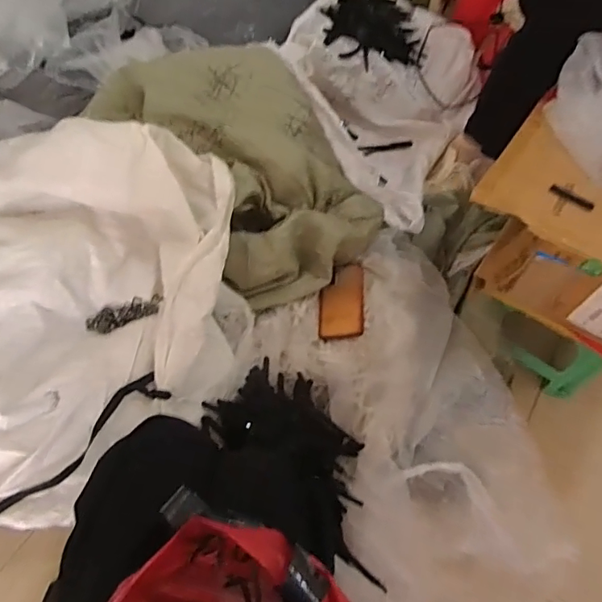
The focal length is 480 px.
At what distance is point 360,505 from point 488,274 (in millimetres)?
413

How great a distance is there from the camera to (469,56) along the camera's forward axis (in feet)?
4.173

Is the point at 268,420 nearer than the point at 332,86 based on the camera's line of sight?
Yes

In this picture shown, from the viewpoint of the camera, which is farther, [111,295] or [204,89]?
[204,89]

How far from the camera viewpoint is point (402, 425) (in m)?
0.813

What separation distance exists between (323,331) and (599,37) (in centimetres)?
64.5

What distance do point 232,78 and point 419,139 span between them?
0.544 m

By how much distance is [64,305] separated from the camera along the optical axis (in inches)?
30.06

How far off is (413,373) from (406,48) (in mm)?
888

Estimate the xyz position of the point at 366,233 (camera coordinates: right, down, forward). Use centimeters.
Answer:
(10.8, -12.1, 86.8)

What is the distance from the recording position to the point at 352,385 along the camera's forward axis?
823 millimetres

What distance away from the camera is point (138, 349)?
732 mm

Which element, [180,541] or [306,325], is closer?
[180,541]

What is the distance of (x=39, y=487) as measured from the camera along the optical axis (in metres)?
0.632

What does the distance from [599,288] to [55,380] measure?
0.794m

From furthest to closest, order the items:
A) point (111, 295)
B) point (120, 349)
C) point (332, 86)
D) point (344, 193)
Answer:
point (332, 86) → point (344, 193) → point (111, 295) → point (120, 349)

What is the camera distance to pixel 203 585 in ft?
1.318

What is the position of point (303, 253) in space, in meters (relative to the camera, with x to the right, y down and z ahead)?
(-0.002, -0.085, 0.852)

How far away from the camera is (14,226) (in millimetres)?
776

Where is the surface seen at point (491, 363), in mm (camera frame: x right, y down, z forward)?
(317, 104, 872)

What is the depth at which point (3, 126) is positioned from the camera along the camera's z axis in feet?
3.134

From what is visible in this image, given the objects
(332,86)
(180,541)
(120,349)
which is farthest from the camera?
(332,86)

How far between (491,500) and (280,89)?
79.6 centimetres
